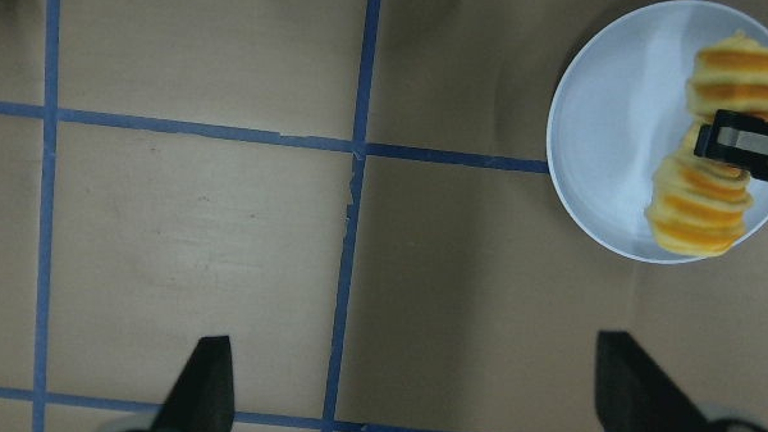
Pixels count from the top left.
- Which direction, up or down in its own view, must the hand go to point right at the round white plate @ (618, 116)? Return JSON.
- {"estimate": "up"}
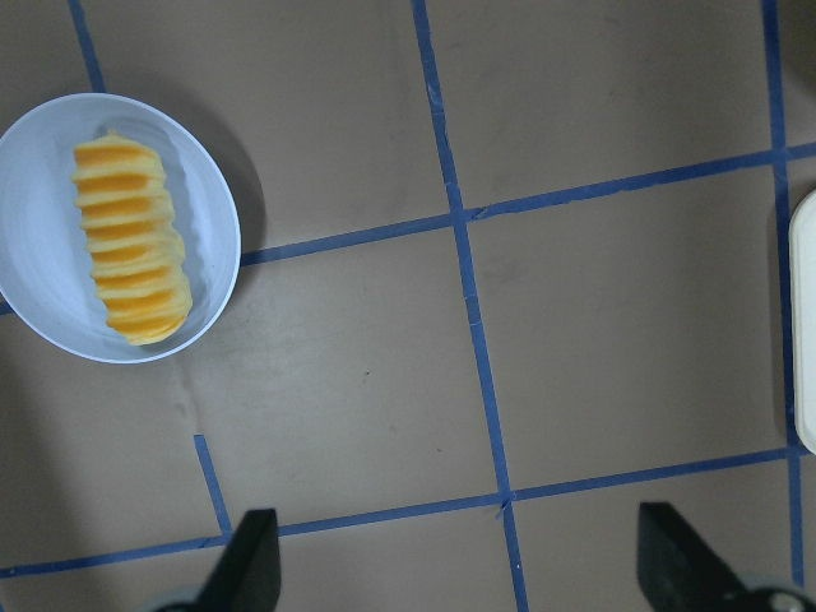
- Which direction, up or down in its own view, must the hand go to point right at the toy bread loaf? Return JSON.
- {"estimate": "up"}
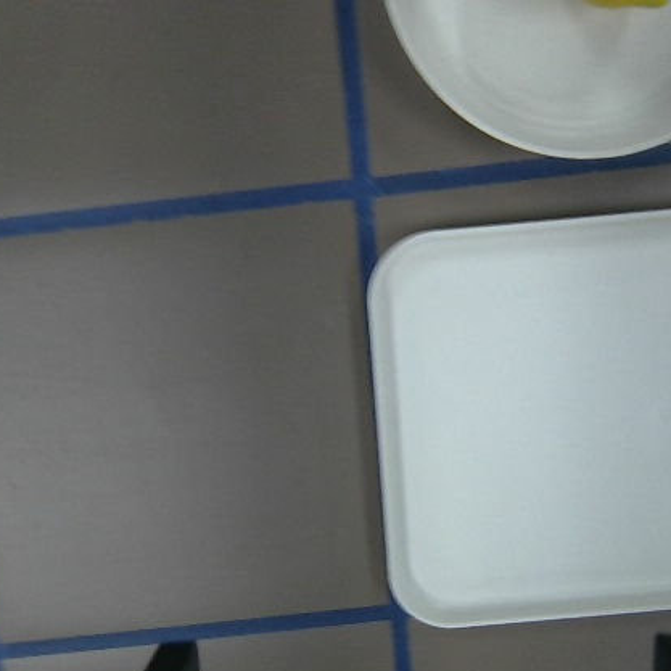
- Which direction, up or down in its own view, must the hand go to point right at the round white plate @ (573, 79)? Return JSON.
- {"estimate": "up"}
